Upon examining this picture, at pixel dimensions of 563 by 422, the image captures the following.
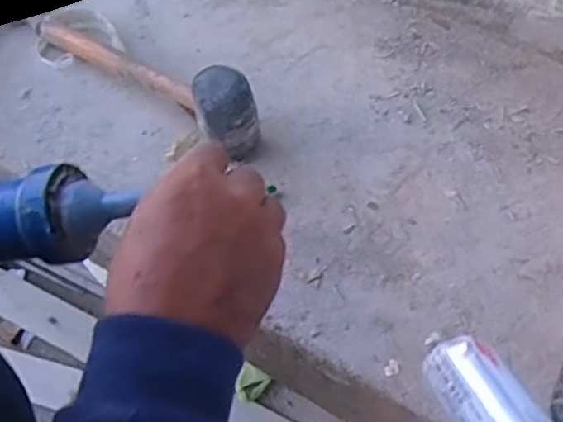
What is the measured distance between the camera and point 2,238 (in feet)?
1.28

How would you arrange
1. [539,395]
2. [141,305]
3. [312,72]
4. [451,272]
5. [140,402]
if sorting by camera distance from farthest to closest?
[312,72]
[451,272]
[539,395]
[141,305]
[140,402]

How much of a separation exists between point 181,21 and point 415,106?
0.33m

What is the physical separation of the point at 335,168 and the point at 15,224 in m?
0.39

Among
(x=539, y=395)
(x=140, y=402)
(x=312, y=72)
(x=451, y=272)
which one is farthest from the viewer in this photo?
(x=312, y=72)

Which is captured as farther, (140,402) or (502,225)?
(502,225)

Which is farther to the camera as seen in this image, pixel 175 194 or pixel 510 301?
pixel 510 301

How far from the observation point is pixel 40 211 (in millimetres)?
377

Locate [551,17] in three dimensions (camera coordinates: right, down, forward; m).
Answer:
(0.307, -0.220, 0.731)

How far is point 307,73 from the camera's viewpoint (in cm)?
77.7

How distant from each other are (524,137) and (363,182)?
190mm

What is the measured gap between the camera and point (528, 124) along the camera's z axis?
72.3cm

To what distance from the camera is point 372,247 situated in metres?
0.64

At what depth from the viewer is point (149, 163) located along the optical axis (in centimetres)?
71.0

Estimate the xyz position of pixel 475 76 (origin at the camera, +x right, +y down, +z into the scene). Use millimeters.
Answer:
(232, -161, 768)

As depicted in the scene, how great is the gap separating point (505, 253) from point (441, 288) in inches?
3.01

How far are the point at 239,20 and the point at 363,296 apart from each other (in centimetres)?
42.0

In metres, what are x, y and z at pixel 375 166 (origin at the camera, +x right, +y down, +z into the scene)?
(0.102, -0.048, 0.698)

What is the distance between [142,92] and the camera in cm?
75.6

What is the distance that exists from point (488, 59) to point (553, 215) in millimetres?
227

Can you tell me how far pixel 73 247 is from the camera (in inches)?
15.87

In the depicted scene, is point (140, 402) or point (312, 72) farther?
point (312, 72)

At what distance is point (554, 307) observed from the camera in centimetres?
59.9
